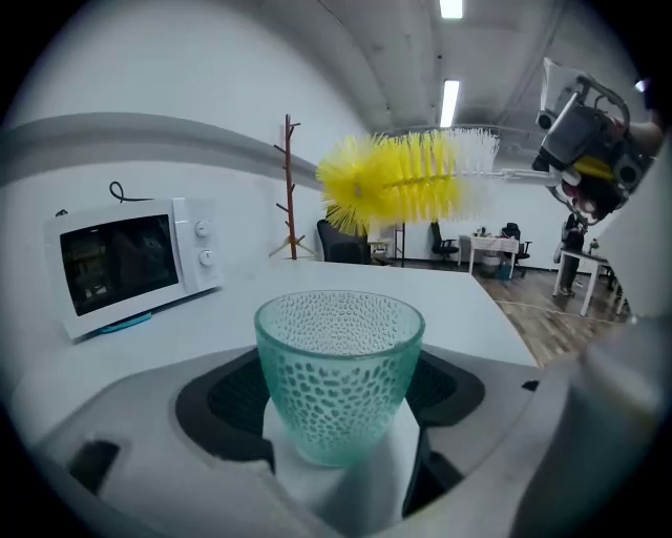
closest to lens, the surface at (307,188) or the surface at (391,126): The surface at (307,188).
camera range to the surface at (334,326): 9.7 cm.
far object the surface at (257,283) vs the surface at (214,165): The surface at (214,165).
